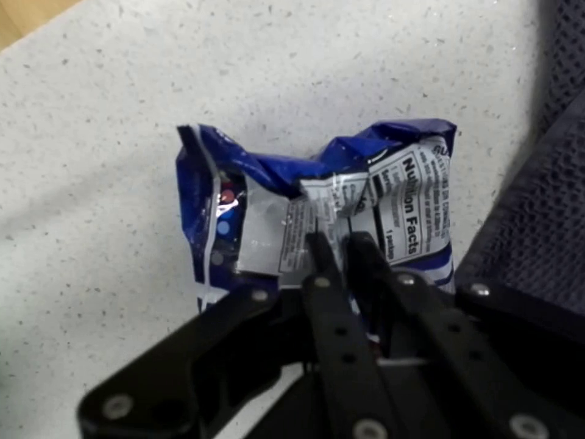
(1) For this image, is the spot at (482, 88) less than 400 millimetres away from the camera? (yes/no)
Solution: Yes.
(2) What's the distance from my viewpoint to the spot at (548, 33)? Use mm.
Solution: Around 207 millimetres.
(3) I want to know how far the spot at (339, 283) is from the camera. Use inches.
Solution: Around 5.2 inches.
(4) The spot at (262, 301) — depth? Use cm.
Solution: Around 11.8 centimetres.
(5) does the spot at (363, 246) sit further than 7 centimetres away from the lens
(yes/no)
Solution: Yes.
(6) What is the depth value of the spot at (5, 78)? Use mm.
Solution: Around 196 millimetres.
